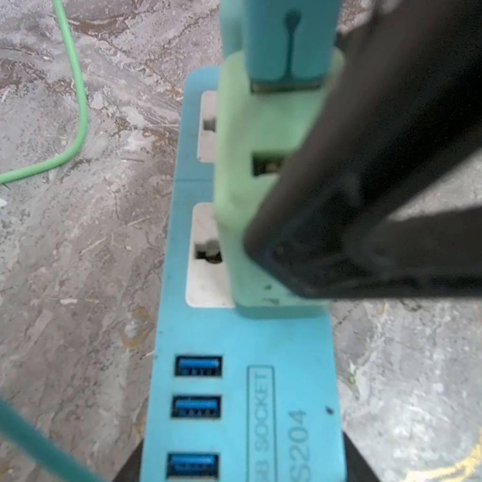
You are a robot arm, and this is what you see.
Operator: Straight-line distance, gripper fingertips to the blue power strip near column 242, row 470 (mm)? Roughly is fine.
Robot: approx. 26 mm
